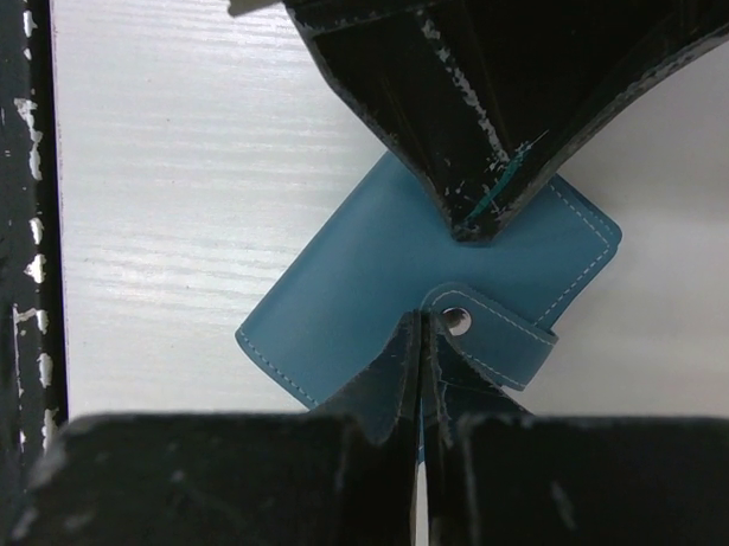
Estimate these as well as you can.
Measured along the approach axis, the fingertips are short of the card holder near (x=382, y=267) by 1.5 cm.
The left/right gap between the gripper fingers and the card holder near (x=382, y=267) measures 1.2 cm left.
